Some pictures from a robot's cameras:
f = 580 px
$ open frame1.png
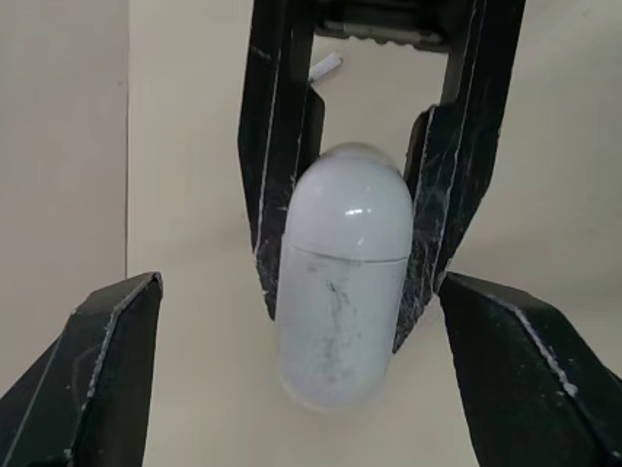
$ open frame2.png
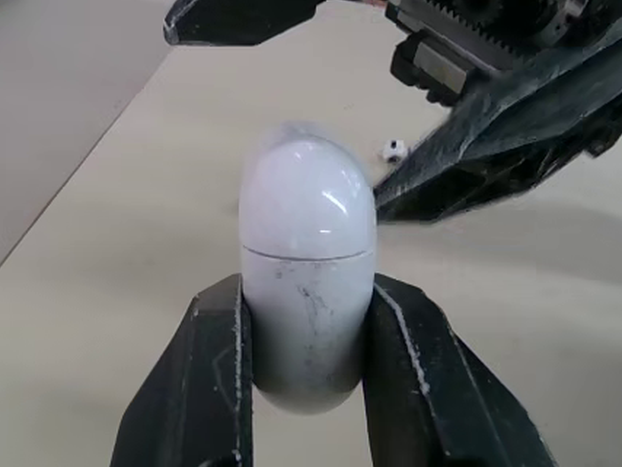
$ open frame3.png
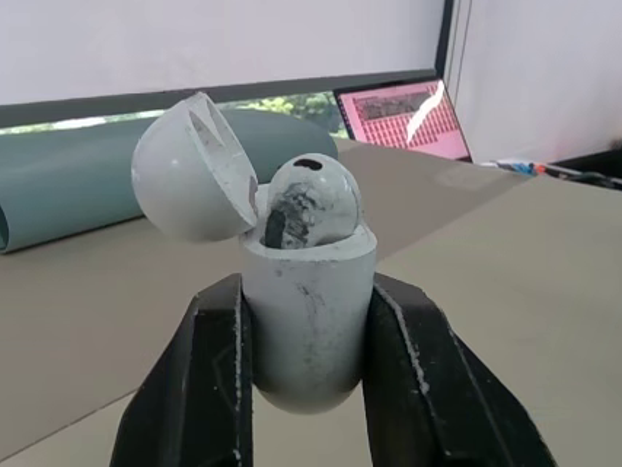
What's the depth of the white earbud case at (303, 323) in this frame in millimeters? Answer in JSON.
{"estimate_mm": 80}
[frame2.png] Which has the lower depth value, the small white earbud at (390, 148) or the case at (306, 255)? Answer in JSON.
{"estimate": "case"}
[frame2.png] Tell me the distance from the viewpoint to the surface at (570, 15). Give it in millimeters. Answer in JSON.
{"estimate_mm": 122}
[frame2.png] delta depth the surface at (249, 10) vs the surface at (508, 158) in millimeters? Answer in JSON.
{"estimate_mm": 24}
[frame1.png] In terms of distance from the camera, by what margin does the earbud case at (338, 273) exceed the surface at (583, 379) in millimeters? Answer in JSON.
{"estimate_mm": 26}
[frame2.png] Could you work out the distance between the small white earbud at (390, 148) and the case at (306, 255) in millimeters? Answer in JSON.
{"estimate_mm": 294}
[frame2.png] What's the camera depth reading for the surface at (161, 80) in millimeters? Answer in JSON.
{"estimate_mm": 416}
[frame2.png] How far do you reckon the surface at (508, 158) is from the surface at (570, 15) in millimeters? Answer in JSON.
{"estimate_mm": 34}
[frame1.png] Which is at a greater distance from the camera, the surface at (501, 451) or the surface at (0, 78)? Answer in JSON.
{"estimate": "surface at (0, 78)"}
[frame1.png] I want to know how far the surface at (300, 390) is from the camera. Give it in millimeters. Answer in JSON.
{"estimate_mm": 103}
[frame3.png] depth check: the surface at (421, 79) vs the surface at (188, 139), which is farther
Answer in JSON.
{"estimate": "surface at (421, 79)"}
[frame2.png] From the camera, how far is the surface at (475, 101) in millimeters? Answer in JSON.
{"estimate_mm": 112}
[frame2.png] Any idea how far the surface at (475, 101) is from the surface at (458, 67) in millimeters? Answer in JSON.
{"estimate_mm": 34}
